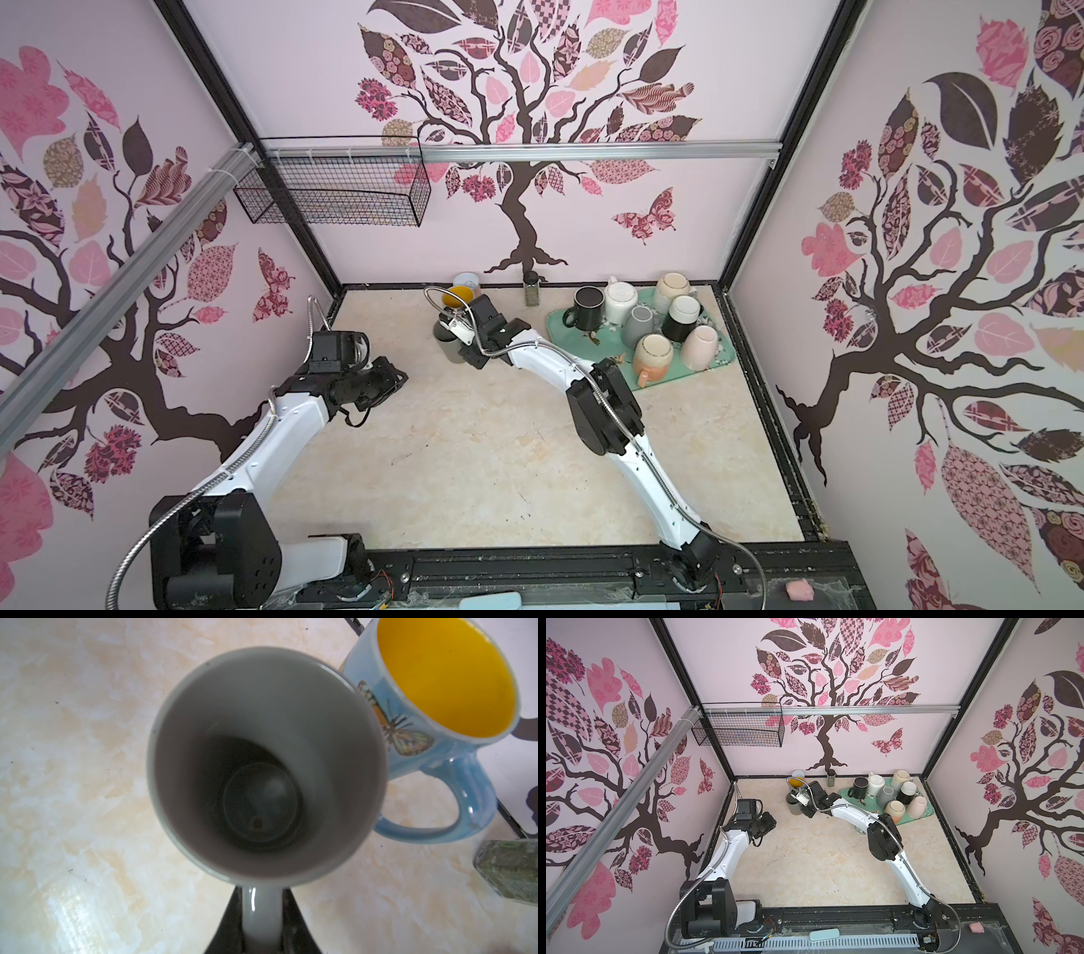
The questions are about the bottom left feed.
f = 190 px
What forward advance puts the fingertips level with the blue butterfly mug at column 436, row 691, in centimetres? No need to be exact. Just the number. 7
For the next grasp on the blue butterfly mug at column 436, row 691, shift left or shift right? right
